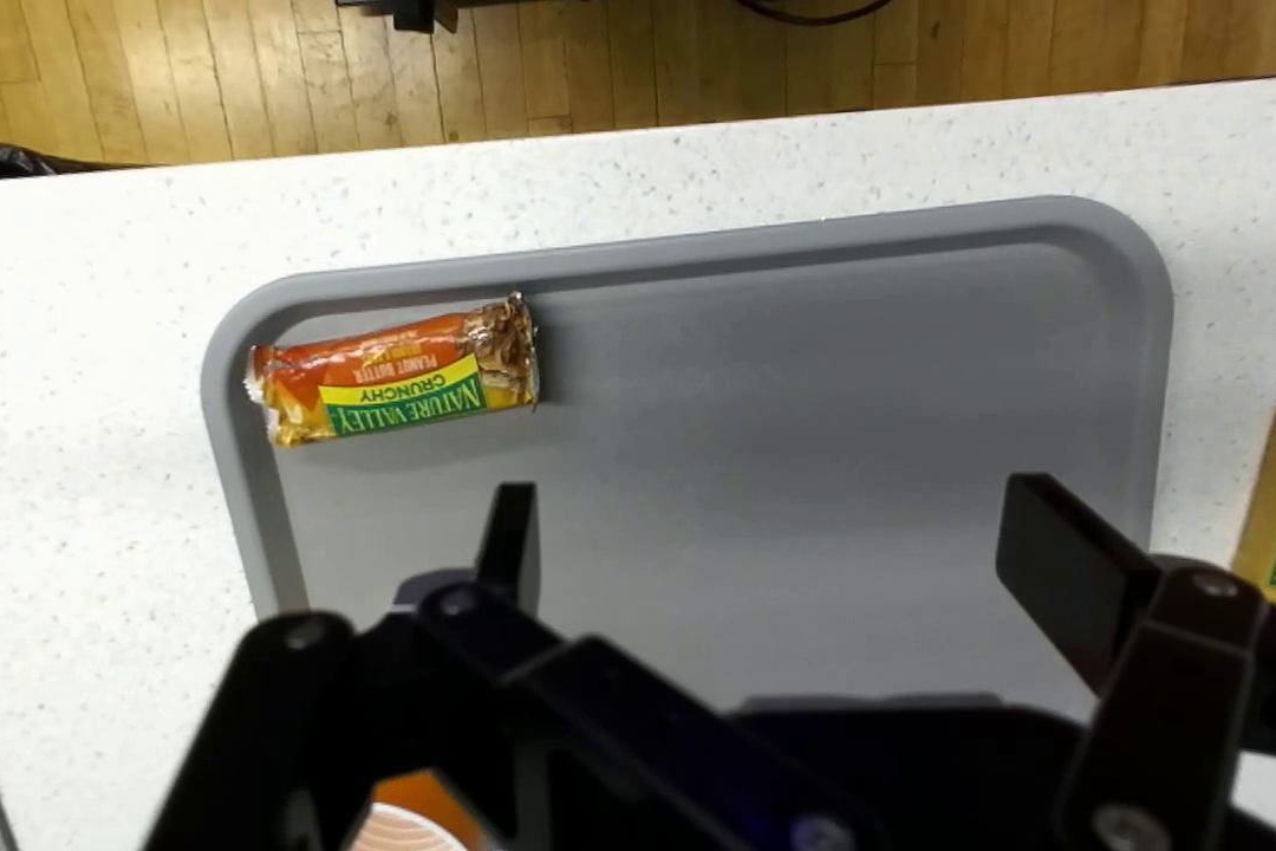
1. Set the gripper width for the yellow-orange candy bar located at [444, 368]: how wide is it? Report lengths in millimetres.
41 millimetres.
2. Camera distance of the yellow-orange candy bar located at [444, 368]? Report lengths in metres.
0.358 metres.
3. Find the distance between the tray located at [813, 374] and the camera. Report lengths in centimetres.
38.4 centimetres.
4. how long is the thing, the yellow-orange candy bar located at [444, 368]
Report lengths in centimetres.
11.8 centimetres.
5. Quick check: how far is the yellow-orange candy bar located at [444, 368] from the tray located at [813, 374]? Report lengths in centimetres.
16.1 centimetres.
